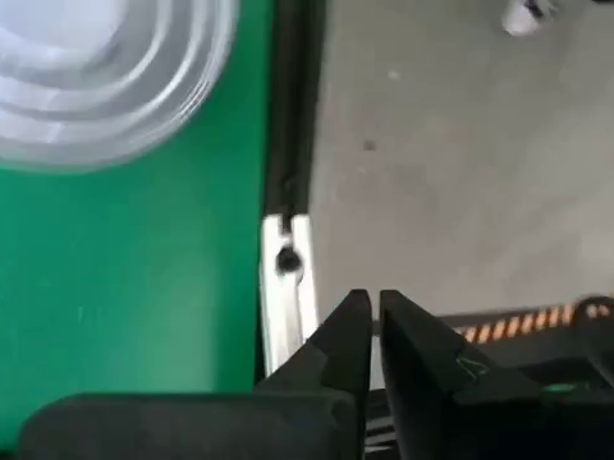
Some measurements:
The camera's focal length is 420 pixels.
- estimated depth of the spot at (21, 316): 16 centimetres.
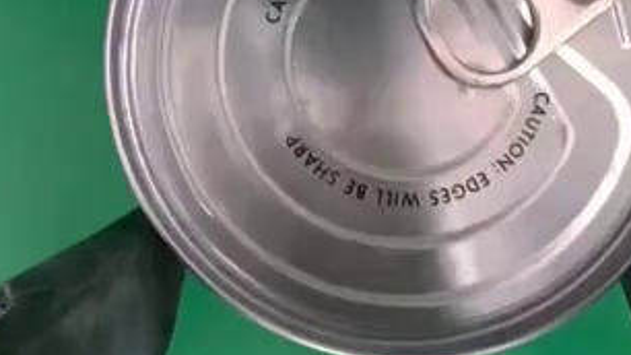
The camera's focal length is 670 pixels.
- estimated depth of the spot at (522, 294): 9 centimetres.
